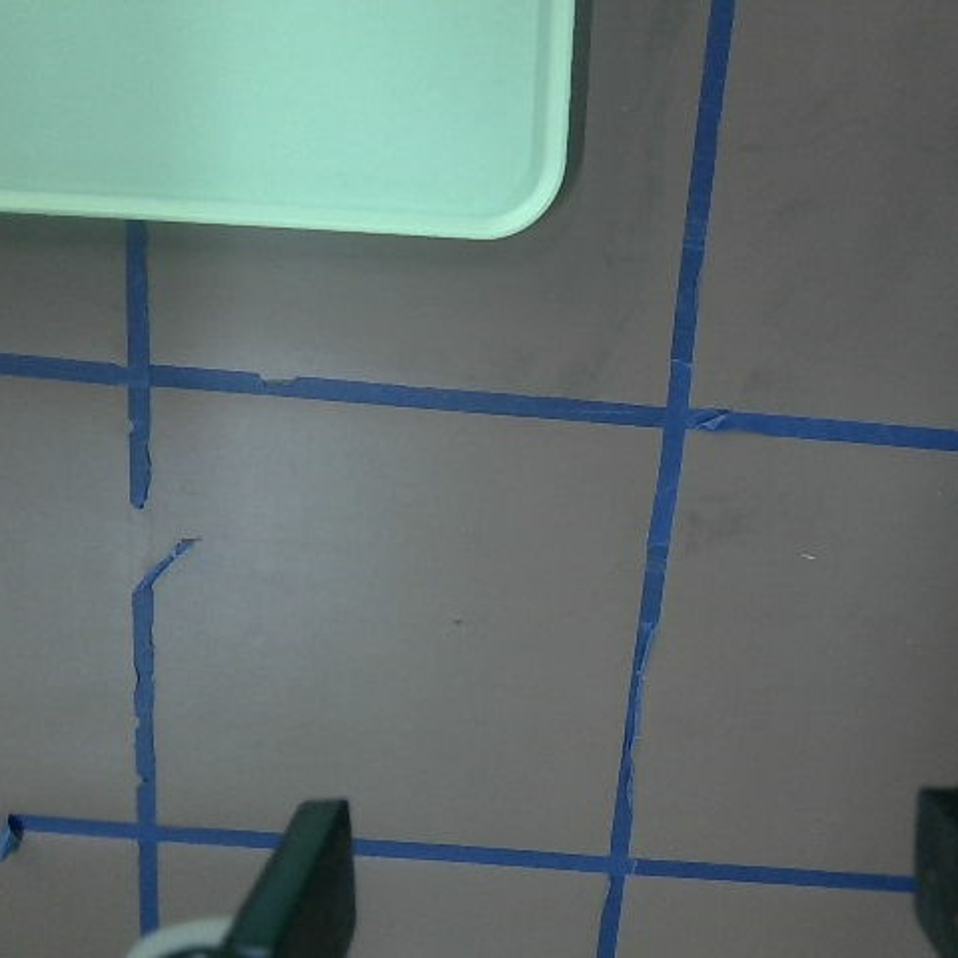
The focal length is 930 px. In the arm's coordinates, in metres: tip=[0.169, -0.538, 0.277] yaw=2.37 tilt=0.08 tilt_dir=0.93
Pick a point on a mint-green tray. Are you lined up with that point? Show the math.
Mint-green tray: pixel (318, 114)
Where the gripper would land: (582, 496)
Error right in the picture ≈ -0.108 m
Error up in the picture ≈ 0.170 m
Picture right, in the arm's axes = (cos(yaw), sin(yaw)) = (cos(2.37), sin(2.37)) = (-0.717, 0.697)
Picture up, in the arm's axes = (-sin(yaw), cos(yaw)) = (-0.697, -0.717)
Move = error right × picture right + error up × picture up = -0.108 × (-0.717, 0.697) + 0.170 × (-0.697, -0.717) = (-0.041, -0.197) m
Goal = tip + move = (0.169, -0.538) + (-0.041, -0.197) = (0.128, -0.735) m
Distance to move = √((-0.041)² + (-0.197)²) = 0.201 m
Lined up (within 0.02 m)? 0.201 ≥ 0.02, so no
